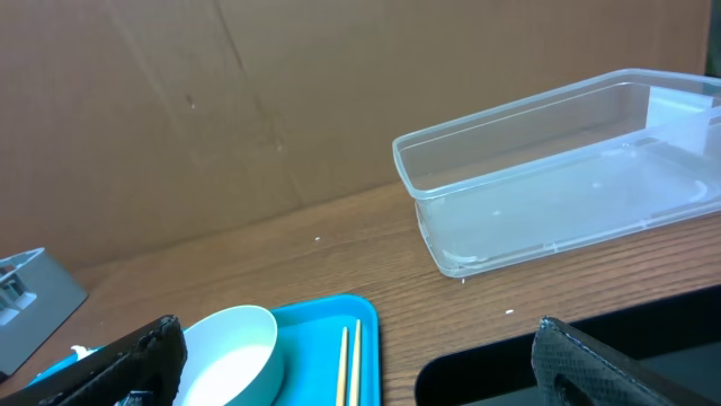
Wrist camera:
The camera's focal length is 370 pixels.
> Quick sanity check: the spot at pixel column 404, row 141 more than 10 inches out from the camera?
Yes
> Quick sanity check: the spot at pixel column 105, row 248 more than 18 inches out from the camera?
Yes
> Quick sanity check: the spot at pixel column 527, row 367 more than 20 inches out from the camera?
No
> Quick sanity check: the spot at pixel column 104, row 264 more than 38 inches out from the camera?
No
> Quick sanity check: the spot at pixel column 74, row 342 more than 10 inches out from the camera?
Yes
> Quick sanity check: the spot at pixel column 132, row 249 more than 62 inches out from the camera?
No
